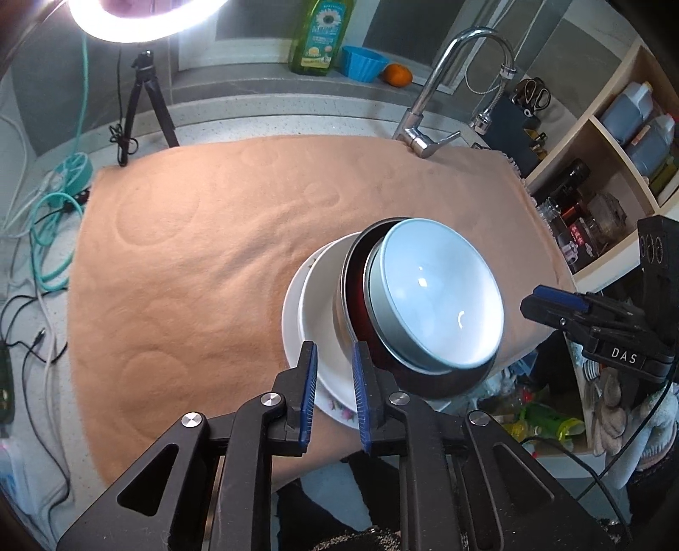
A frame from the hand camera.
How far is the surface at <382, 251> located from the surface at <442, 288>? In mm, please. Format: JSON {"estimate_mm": 45}
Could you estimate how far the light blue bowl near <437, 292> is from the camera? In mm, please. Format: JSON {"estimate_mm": 150}
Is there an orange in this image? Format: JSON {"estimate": true}
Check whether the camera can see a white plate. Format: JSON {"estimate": true}
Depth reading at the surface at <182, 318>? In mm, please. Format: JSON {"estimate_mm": 211}
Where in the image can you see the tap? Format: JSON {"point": [422, 95]}
